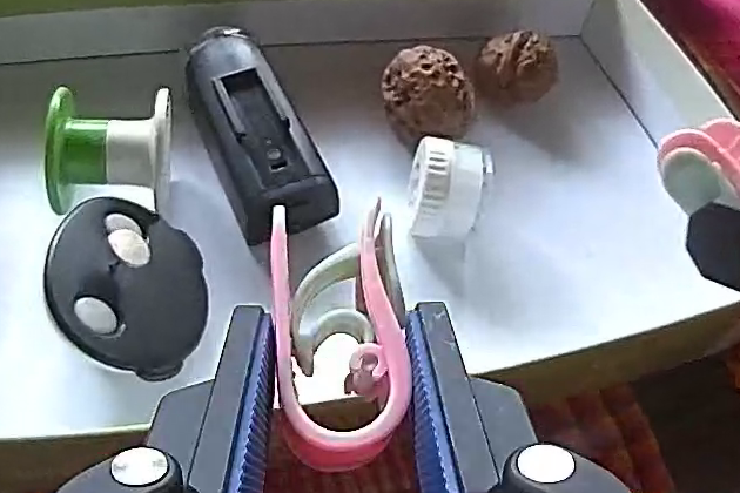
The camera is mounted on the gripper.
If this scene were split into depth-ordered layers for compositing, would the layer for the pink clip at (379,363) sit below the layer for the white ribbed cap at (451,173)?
no

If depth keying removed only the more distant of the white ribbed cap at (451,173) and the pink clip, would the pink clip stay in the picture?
yes

